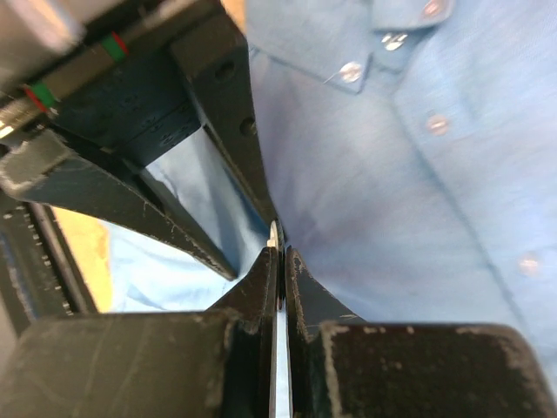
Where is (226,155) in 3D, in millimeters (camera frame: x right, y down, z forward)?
(-24, -24, 140)

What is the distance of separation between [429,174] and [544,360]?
119 millimetres

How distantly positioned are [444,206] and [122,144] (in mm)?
174

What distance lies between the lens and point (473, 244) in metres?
0.196

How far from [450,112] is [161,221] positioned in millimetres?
166

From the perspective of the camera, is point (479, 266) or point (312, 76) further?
point (312, 76)

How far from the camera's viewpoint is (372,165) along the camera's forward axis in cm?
21.7

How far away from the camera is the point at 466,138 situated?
0.191 meters

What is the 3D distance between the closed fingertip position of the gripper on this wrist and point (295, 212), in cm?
9.5

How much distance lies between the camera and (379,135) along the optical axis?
0.214 meters

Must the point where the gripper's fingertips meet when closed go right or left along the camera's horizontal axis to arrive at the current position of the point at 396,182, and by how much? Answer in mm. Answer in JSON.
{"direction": "right", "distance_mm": 70}

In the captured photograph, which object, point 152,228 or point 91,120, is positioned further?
point 152,228

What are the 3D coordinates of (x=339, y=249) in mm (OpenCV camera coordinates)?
(36, 23, 229)

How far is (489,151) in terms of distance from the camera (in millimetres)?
187

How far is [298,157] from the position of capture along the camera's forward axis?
0.238 m

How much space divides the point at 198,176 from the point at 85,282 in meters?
0.209

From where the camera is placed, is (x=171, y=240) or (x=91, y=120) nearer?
(x=91, y=120)

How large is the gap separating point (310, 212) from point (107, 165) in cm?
14.2

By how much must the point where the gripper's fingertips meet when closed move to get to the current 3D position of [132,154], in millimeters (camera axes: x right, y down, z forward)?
(-68, -45, 6)

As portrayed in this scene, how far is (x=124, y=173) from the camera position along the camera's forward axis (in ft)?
0.439

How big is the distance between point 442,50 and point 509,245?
0.375 ft

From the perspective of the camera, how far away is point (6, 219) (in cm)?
41.8

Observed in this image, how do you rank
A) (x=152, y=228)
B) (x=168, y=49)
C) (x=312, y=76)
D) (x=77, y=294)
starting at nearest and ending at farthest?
(x=168, y=49), (x=152, y=228), (x=312, y=76), (x=77, y=294)

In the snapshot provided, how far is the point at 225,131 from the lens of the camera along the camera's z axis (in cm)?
13.2

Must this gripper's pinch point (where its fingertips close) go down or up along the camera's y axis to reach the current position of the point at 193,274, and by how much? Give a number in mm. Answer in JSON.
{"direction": "down", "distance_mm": 30}

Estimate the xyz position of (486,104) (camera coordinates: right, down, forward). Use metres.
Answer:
(0.109, -0.060, 0.184)

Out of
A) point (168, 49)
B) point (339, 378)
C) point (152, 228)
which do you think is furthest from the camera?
point (152, 228)
